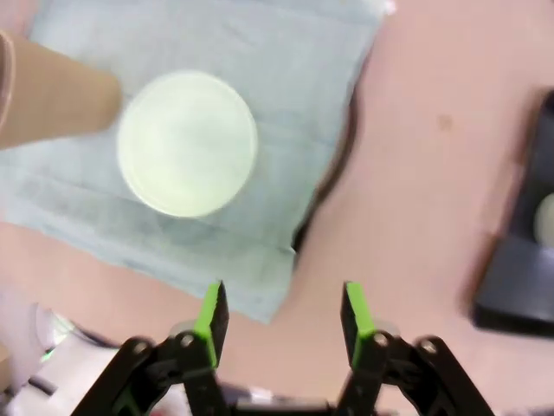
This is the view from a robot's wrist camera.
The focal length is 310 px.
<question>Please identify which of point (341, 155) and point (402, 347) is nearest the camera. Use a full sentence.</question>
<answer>Comparing point (341, 155) with point (402, 347), the nearer to the camera is point (402, 347).</answer>
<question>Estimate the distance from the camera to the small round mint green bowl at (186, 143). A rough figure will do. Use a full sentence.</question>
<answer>The z-distance from the camera to the small round mint green bowl at (186, 143) is 280 millimetres.</answer>
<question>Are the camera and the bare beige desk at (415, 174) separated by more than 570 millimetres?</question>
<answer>no</answer>
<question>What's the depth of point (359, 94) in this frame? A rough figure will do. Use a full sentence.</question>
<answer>The estimated depth of point (359, 94) from the camera is 269 millimetres.</answer>
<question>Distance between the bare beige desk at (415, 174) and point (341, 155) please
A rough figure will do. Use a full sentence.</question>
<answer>Measured point to point, the bare beige desk at (415, 174) and point (341, 155) are 88 millimetres apart.</answer>
